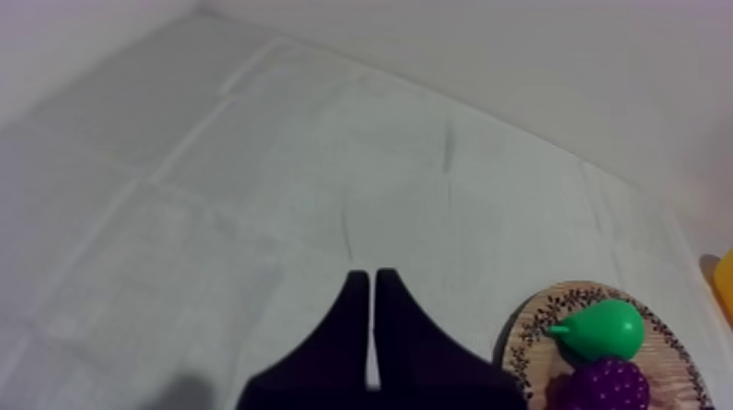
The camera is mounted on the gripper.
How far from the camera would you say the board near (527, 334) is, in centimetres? 34.7 cm
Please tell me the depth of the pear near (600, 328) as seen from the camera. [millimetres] 320 mm
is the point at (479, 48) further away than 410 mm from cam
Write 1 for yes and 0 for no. 1
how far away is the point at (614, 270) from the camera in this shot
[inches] 18.4 in
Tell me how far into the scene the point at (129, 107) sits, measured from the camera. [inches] 17.4 in
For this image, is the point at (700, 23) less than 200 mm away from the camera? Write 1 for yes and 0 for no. 0
